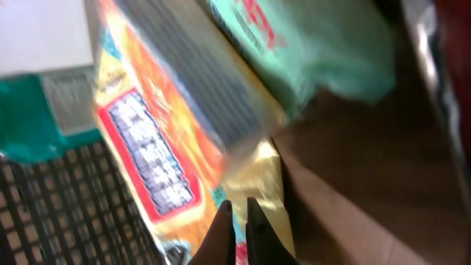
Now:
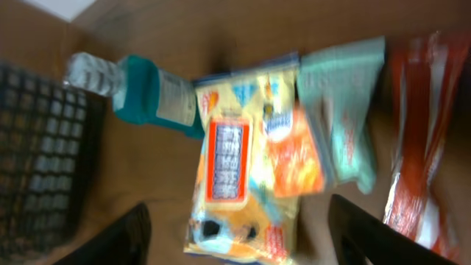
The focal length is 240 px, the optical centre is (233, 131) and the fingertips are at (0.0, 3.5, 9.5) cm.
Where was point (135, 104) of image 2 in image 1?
[7, 144]
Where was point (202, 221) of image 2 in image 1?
[164, 251]
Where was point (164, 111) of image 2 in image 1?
[71, 124]
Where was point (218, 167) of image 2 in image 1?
[145, 167]
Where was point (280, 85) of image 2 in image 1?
out of view
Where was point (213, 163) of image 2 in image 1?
[134, 164]
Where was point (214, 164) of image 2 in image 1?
[136, 166]
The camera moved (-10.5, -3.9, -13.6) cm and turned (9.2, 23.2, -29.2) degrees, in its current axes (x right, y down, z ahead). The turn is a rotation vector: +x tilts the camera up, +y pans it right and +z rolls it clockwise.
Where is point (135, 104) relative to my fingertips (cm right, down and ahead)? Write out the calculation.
Match in image 1: (7, 144)
Lens distortion: small
Without the rotation = (7, 144) rotated by (-9.2, -23.2, 29.2) degrees = (-260, -26)
Parallax in x = -260 - 135 = -395 px
Pixels from centre = -260 - 233 = -493 px
Depth = (focal length · move right - pixels from centre · move ahead) / parallax = (240 · (-10.5) - (-493) · (-13.6)) / (-395) = (-2520 - 6704.8) / (-395) = -9224.8 / (-395) = 23.4 cm
Right of the camera = (x - centre x) · depth / focal length = (135 - 233) · 23.4 / 240 = -9.6 cm
Down from the camera = (y - centre y) · depth / focal length = (104 - 131) · 23.4 / 240 = -2.6 cm
Offset = (right, down, depth) - fingertips = (-9.6, -2.6, 23.4) - (0.0, 3.5, 9.5) = (-9.6, -6.1, 13.9) cm
Would the fingertips close on that exact spot? no
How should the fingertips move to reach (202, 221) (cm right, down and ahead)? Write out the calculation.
Match in image 1: (164, 251)
Lens distortion: small
Without the rotation = (164, 251) rotated by (-9.2, -23.2, 29.2) degrees = (-68, 248)
Parallax in x = -68 - 202 = -270 px
Pixels from centre = -68 - 233 = -301 px
Depth = (focal length · move right - pixels from centre · move ahead) / parallax = (240 · (-10.5) - (-301) · (-13.6)) / (-270) = (-2520 - 4093.6) / (-270) = -6613.6 / (-270) = 24.5 cm
Right of the camera = (x - centre x) · depth / focal length = (202 - 233) · 24.5 / 240 = -3.2 cm
Down from the camera = (y - centre y) · depth / focal length = (221 - 131) · 24.5 / 240 = 9.2 cm
Offset = (right, down, depth) - fingertips = (-3.2, 9.2, 24.5) - (0.0, 3.5, 9.5) = (-3.2, 5.7, 15.0) cm
Would the fingertips close on that exact spot? no
